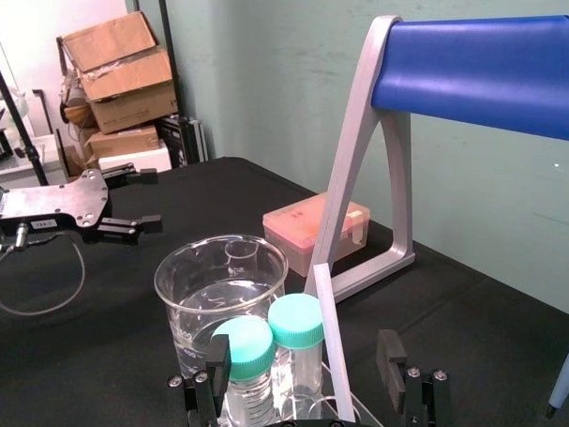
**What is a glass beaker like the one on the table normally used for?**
A glass beaker is normally used for holding, mixing or heating liquids in a lab.

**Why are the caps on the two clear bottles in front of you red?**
The caps on the two clear bottles aren't red; they are turquoise green.

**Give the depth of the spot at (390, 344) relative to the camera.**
16.3 centimetres

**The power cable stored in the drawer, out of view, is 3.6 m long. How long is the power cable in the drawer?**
The power cable in the drawer is 3.6 m long.

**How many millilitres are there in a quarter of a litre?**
There are 250 millilitres in a quarter of a litre.

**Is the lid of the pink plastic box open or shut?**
The lid of the pink plastic box is shut.

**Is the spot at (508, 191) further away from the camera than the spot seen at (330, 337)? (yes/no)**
yes

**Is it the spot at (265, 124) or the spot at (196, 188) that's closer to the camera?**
the spot at (196, 188)

